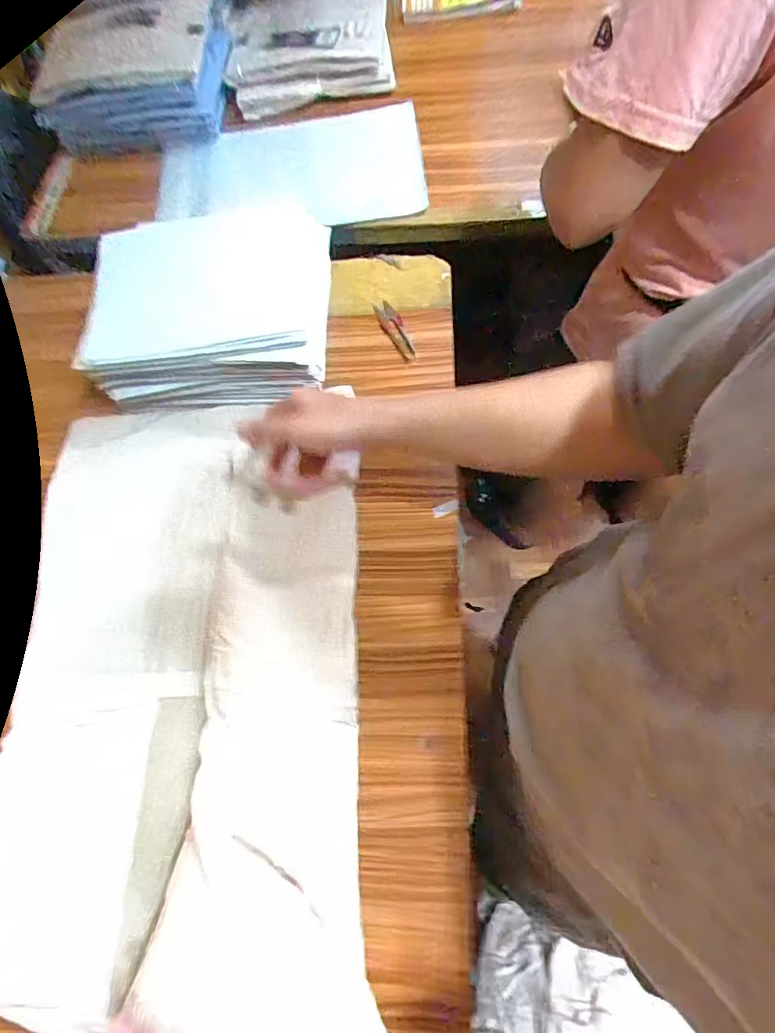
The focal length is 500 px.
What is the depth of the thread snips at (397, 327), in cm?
66.8
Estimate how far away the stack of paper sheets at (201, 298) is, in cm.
62.4
